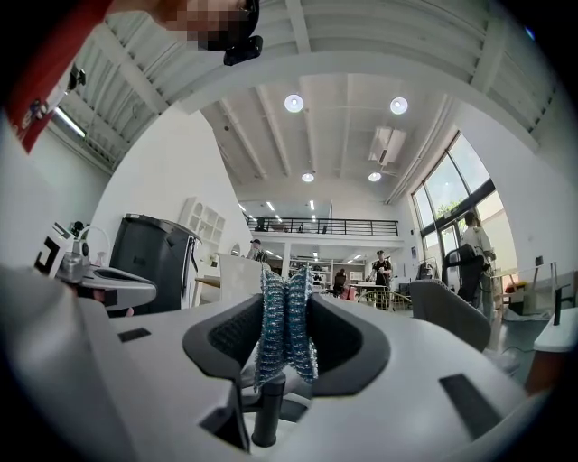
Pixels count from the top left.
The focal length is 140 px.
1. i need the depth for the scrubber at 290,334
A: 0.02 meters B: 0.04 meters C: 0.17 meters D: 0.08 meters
D
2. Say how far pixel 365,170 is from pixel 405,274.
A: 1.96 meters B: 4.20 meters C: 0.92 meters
B
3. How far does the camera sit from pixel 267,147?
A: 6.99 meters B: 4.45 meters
B
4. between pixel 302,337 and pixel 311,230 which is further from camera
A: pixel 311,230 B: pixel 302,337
A
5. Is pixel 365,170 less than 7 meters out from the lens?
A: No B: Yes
B
